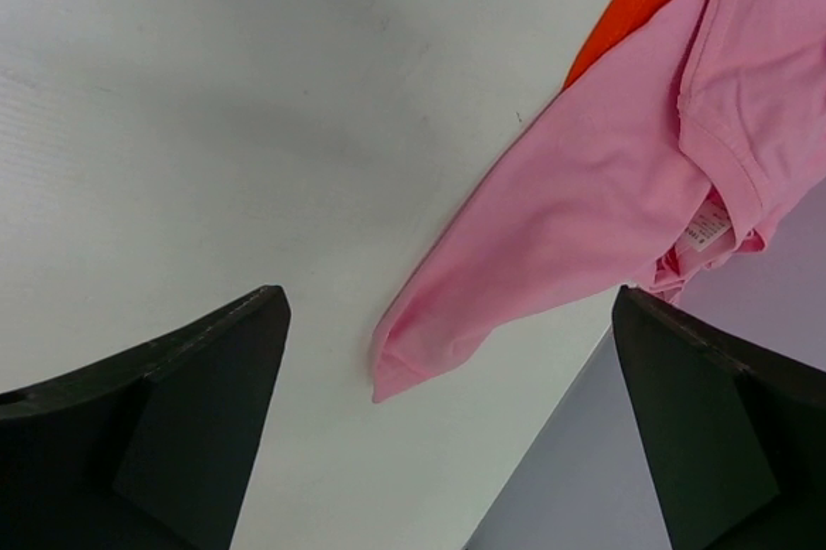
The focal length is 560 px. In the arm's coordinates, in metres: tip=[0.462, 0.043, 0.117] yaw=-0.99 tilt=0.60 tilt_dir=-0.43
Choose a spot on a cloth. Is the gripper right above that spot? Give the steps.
Cloth: pixel (726, 106)
Spot straight below the gripper: (315, 151)
Gap right in the image ≈ 0.200 m
Gap up in the image ≈ -0.005 m, ignoring height (the point only appears above the landing spot because of the viewpoint)
Image right, in the arm's axes = (cos(yaw), sin(yaw)) = (cos(-0.99), sin(-0.99)) = (0.549, -0.836)
Image up, in the arm's axes = (-sin(yaw), cos(yaw)) = (0.836, 0.549)
Move = gap right × image right + gap up × image up = 0.200 × (0.549, -0.836) + (-0.005) × (0.836, 0.549) = (0.106, -0.170) m
Target = tip + move = (0.462, 0.043) + (0.106, -0.170) = (0.568, -0.127) m
Distance to move = √(0.106² + (-0.170)²) = 0.200 m
Lined up (within 0.02 m)? 0.200 ≥ 0.02, so no
